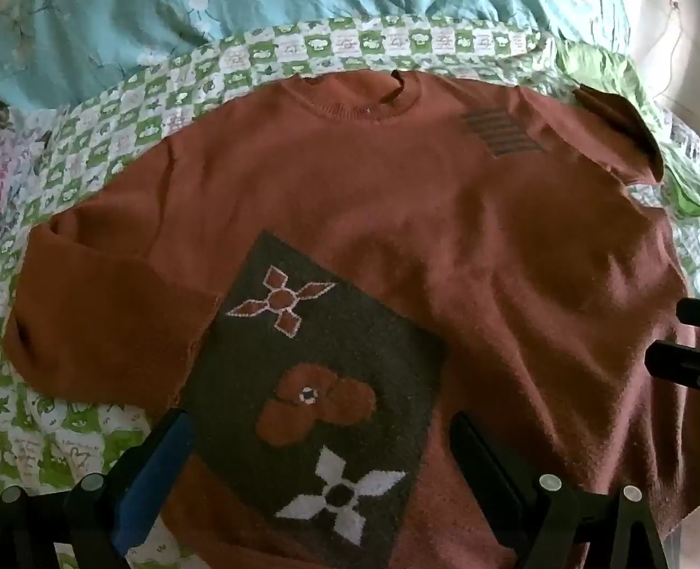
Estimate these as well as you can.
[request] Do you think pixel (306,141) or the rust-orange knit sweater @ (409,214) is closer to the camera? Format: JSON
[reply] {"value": "rust-orange knit sweater @ (409,214)"}
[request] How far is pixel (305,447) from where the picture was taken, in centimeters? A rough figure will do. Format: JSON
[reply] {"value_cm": 16}
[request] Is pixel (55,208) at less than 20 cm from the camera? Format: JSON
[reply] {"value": false}
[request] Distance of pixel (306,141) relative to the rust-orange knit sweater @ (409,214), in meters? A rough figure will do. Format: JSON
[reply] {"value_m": 0.13}
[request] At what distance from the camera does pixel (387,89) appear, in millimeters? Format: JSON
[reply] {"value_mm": 351}
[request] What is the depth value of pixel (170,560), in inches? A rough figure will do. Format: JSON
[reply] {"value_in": 5}
